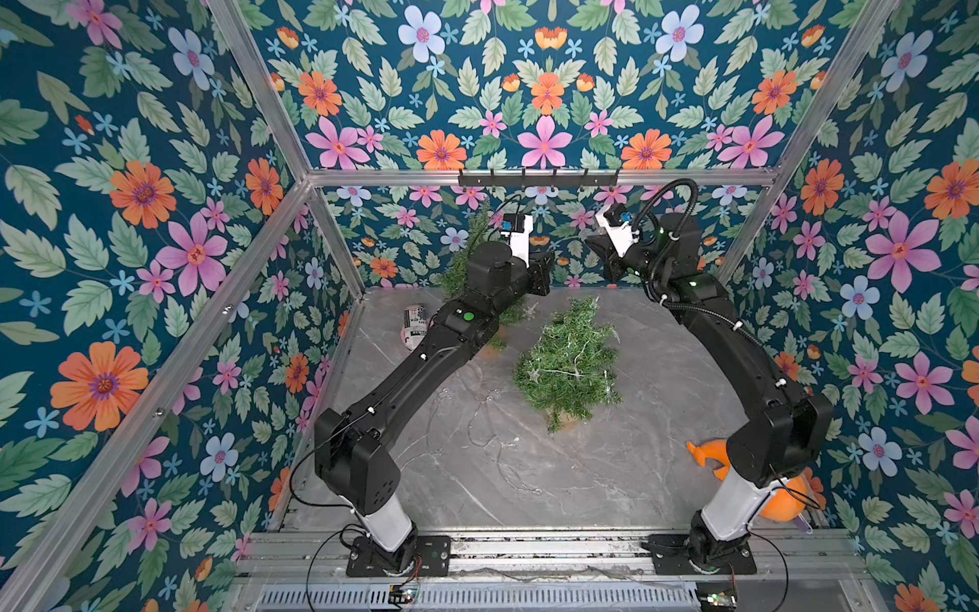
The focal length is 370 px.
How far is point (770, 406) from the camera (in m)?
0.467
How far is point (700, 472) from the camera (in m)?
0.863
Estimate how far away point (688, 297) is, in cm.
57.5
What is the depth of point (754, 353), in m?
0.513
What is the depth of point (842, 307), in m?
0.792
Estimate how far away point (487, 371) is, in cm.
103.5
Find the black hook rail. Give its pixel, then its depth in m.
(586, 180), 0.934 m
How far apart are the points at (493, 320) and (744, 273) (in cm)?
91.6
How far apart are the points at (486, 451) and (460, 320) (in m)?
0.457
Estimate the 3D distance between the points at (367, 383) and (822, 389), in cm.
112.0
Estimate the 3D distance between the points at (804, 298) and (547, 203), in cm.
67.6
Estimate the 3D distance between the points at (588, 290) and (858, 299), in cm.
66.7
